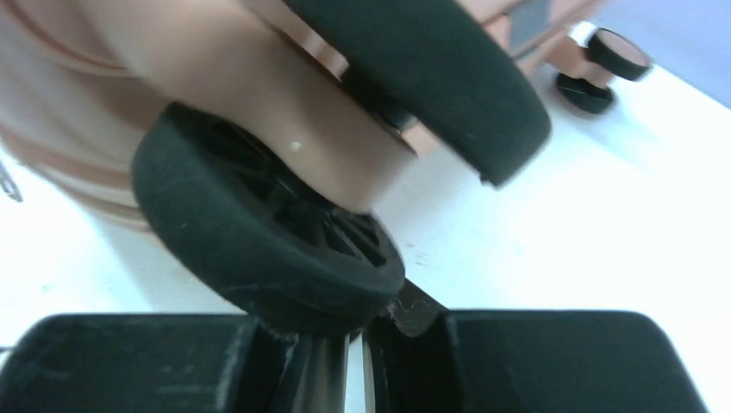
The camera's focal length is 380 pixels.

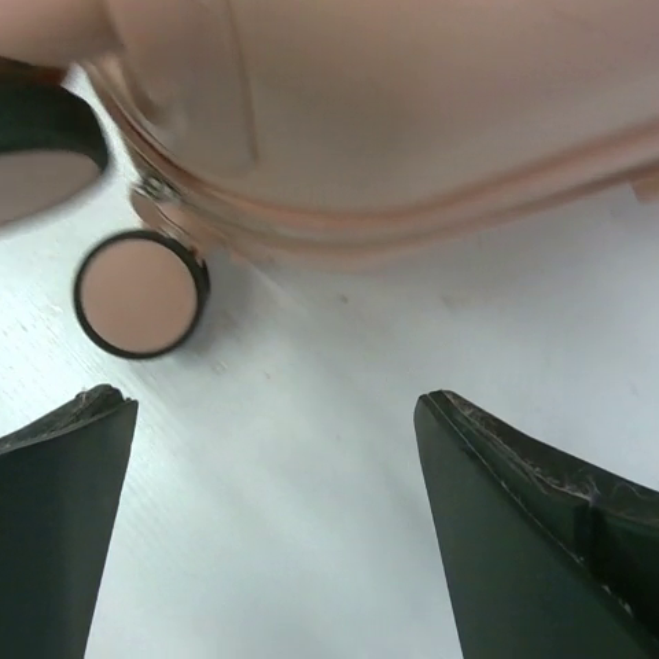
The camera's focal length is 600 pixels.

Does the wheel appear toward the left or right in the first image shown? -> Right
